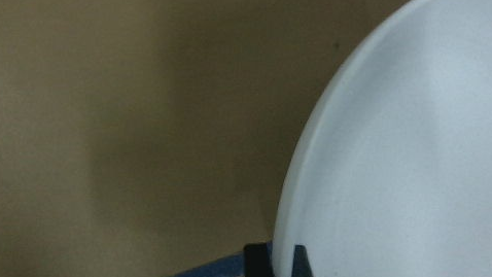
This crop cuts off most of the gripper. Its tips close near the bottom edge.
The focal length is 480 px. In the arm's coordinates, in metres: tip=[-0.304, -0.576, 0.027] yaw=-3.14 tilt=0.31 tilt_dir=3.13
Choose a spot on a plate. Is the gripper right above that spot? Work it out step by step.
Plate: pixel (422, 196)
Spot straight below the gripper: (242, 238)
Error right in the picture: about 0.077 m
Error up in the picture: about 0.012 m
Picture right, in the arm's axes = (cos(yaw), sin(yaw)) = (cos(-3.14), sin(-3.14)) = (-1.000, -0.002)
Picture up, in the arm's axes = (-sin(yaw), cos(yaw)) = (0.002, -1.000)
Move = error right * picture right + error up * picture up = 0.077 * (-1.000, -0.002) + 0.012 * (0.002, -1.000) = (-0.077, -0.012) m
Target = tip + move = (-0.304, -0.576) + (-0.077, -0.012) = (-0.381, -0.588) m
Length of the move = sqrt((-0.077)^2 + (-0.012)^2) = 0.078 m
Lined up (within 0.02 m)? 0.078 >= 0.02, so no
